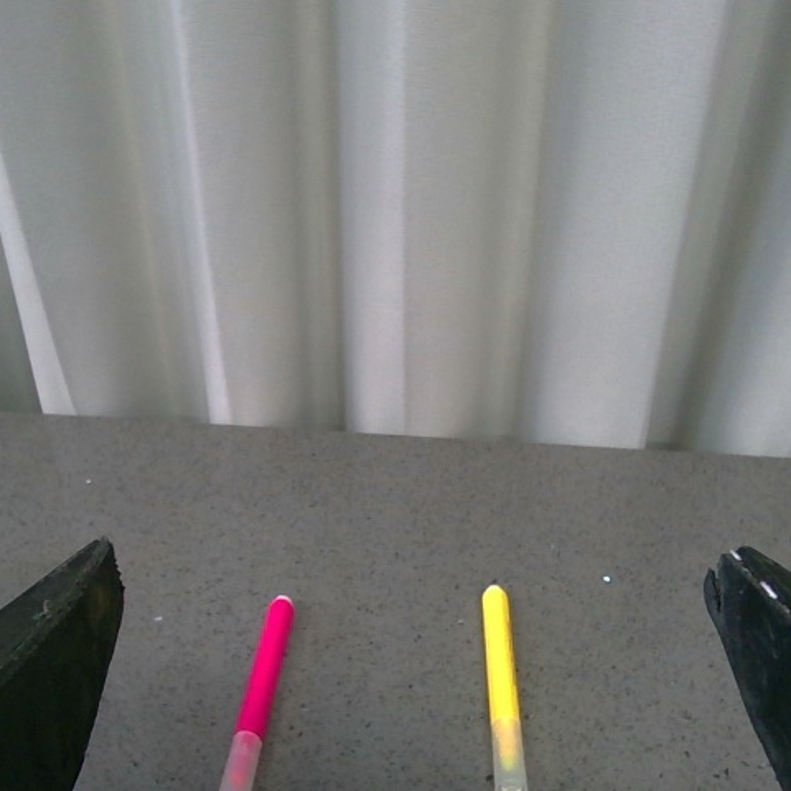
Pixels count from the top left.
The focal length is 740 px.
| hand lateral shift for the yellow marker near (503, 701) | right 8.0 centimeters |
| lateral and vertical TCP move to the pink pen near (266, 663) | left 5.9 centimeters and down 28.0 centimeters |
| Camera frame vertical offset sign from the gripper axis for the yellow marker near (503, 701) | down |
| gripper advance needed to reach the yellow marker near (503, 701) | 20.7 centimeters |
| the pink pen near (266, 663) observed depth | 44.0 centimeters |
